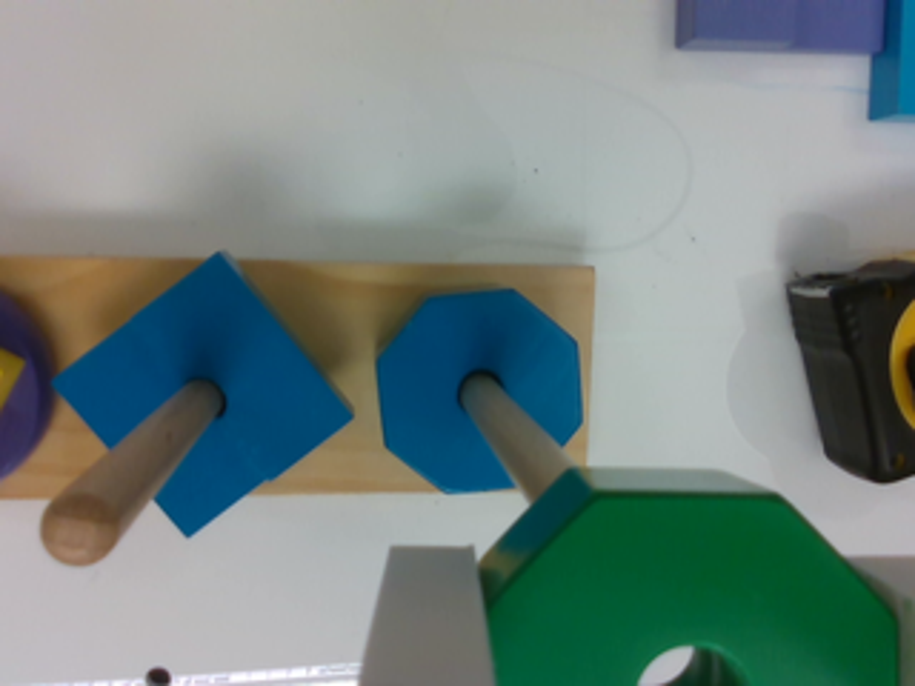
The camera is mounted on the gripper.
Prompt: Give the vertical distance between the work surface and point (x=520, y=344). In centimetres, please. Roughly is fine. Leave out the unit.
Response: 5

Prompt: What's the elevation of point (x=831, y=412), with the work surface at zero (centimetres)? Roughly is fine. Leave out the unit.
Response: 2

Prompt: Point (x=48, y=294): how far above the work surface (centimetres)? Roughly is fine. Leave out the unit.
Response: 2

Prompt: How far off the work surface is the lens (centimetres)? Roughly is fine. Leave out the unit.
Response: 34

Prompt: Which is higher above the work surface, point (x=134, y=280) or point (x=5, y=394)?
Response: point (x=5, y=394)

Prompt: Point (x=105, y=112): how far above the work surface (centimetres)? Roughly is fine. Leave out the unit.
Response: 0

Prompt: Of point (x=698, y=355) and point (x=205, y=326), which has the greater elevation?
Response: point (x=205, y=326)

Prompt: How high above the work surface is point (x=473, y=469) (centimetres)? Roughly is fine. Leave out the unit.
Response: 5

